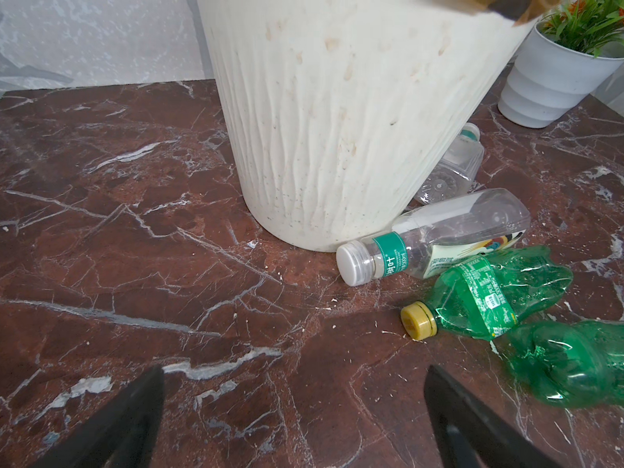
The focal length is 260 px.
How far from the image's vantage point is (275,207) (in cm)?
26.1

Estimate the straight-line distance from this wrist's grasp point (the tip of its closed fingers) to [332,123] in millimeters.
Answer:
138

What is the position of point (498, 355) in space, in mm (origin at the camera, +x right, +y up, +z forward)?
(178, -109, 266)

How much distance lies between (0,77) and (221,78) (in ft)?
1.769

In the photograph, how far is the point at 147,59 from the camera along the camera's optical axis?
0.458 metres

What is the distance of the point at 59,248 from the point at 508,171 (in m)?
0.604

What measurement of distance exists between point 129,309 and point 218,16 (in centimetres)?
24.5

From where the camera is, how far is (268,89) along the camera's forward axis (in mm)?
163

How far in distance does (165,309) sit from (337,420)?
183 mm

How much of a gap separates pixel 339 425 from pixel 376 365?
0.188 feet

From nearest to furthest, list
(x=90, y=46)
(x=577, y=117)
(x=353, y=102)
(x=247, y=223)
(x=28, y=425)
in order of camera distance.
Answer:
(x=353, y=102) < (x=28, y=425) < (x=247, y=223) < (x=90, y=46) < (x=577, y=117)

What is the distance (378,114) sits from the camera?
0.161 metres

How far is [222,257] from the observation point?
0.286 m

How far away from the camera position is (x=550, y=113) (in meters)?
0.463

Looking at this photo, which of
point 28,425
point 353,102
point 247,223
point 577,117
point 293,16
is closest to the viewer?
point 293,16

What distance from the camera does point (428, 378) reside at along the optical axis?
0.314ft

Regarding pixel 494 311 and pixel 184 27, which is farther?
pixel 184 27

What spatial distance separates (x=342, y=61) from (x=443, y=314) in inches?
8.54

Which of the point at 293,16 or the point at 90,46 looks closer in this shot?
the point at 293,16

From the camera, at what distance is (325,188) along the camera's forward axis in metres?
0.215

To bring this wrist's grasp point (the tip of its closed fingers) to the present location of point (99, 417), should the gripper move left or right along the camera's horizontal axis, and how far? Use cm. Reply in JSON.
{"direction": "left", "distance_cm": 4.9}

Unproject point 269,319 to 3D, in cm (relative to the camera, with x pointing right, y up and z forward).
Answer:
(-4.3, -7.9, 25.7)

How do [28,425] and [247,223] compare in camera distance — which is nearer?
[28,425]

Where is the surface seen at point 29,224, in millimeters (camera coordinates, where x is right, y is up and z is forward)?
(-327, 10, 279)

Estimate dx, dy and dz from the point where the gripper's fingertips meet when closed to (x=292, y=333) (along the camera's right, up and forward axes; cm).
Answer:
(-1.2, -3.9, 15.9)

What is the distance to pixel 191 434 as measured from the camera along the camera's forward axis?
201 millimetres

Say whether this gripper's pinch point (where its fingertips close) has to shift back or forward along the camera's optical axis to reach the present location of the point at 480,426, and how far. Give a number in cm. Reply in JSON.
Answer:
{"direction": "back", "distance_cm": 2.5}
